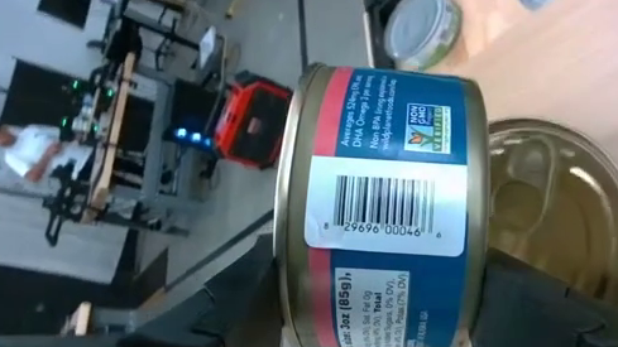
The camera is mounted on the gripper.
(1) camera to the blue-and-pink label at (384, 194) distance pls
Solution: Roughly 8.1 centimeters from the viewpoint.
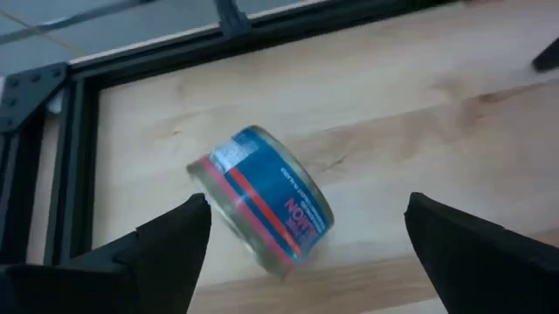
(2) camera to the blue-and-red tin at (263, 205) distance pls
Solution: Roughly 12.5 centimeters from the viewpoint.
